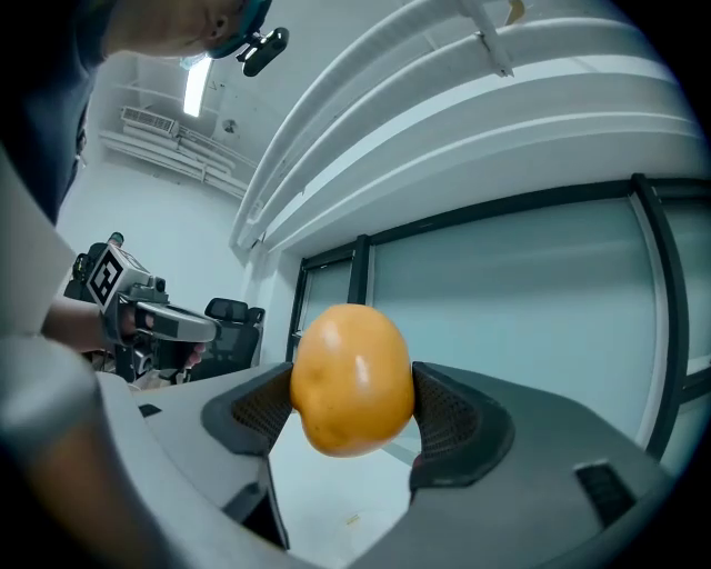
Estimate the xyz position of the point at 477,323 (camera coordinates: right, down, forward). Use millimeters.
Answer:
(570, 197, 660)

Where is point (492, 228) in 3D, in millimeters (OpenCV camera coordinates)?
(699, -266, 681)

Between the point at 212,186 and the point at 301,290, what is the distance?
2.349 meters

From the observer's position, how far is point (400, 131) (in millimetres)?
632

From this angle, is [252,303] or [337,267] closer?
[337,267]

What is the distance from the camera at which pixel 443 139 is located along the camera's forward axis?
0.584 metres

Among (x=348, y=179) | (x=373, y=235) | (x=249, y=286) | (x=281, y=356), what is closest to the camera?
(x=348, y=179)

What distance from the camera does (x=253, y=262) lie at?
2.097 m

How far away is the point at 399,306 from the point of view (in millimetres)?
993

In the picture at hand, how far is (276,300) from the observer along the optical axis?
1.689 meters

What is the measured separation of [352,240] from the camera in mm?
1347

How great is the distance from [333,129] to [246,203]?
1056 mm

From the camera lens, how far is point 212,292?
202.8 cm

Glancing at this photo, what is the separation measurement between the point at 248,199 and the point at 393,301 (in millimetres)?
1411

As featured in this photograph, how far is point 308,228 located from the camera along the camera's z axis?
1400mm

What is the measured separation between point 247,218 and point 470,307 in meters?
2.018

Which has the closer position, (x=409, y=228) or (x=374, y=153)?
(x=374, y=153)

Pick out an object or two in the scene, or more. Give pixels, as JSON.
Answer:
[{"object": "fruit", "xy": [353, 380]}]
